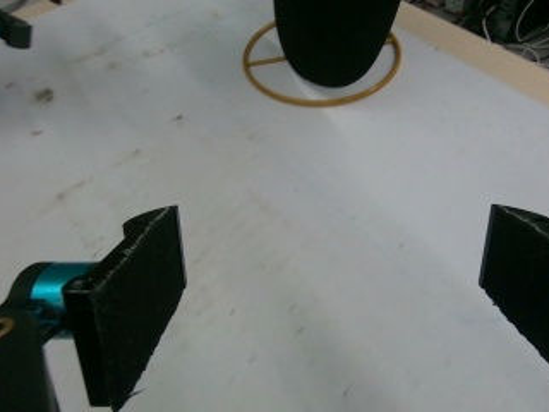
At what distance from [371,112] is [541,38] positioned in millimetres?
1356

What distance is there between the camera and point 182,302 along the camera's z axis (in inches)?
9.23

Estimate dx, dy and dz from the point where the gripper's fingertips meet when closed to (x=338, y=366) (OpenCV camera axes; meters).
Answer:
(0.021, 0.078, 0.088)

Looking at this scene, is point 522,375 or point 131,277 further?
point 522,375

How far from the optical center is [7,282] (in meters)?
0.261

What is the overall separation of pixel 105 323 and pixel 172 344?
170 millimetres

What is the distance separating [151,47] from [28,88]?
0.437 ft

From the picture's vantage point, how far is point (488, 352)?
19.1 centimetres

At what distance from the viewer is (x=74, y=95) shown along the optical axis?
0.380 metres

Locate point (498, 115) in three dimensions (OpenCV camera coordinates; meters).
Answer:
(0.177, -0.071, 0.284)

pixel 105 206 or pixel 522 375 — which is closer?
pixel 522 375

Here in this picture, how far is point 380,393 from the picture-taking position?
7.44 inches

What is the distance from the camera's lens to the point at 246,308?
22.7 cm

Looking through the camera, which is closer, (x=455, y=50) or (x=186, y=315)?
(x=186, y=315)

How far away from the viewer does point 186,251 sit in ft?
0.841

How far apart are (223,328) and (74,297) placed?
0.555 feet

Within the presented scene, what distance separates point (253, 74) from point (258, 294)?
0.726 ft

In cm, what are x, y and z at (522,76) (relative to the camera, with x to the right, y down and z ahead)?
(21.0, -11.0, 30.4)

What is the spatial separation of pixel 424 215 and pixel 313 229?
0.247 ft

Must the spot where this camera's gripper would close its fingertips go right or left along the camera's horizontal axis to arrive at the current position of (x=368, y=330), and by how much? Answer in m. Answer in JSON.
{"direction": "right", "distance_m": 0.039}

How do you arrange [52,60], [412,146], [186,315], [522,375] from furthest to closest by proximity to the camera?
[52,60]
[412,146]
[186,315]
[522,375]

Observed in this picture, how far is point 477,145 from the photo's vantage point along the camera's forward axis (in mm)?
271

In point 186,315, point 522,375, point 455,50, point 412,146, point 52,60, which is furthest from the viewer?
point 52,60

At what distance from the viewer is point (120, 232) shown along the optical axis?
0.270 metres

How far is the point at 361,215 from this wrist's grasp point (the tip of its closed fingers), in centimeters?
14.8

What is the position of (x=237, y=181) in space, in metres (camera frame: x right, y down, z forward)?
(-0.028, -0.019, 0.286)

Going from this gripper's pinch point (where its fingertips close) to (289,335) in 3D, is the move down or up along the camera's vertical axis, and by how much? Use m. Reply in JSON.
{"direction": "down", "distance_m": 0.066}
